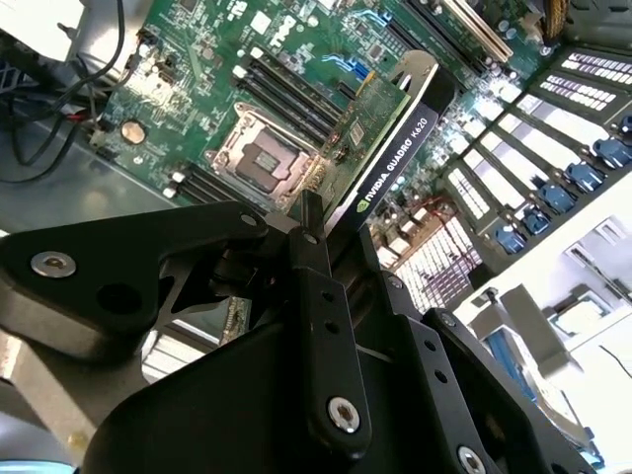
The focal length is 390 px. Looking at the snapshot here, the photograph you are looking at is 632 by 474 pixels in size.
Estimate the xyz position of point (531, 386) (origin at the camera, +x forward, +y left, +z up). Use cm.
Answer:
(40.2, -22.5, -15.6)

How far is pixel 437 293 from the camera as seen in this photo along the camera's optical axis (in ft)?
1.017

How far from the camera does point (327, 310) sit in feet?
0.279

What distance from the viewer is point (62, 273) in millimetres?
67

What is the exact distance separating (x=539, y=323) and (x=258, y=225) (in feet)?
1.271

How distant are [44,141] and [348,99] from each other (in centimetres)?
26.5

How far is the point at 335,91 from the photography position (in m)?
0.337

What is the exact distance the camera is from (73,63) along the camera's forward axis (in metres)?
0.334

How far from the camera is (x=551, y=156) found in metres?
0.271

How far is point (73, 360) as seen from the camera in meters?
0.064

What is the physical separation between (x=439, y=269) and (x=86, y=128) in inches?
13.58

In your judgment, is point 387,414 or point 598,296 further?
point 598,296

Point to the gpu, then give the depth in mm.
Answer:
[396,138], 121 mm

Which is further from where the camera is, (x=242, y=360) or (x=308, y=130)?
(x=308, y=130)

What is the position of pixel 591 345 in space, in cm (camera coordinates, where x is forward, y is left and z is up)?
(53.0, -37.8, -14.9)

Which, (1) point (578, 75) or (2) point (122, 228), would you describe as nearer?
(2) point (122, 228)

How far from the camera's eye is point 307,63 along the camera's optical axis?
0.326 metres

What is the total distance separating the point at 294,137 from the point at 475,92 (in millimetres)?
163
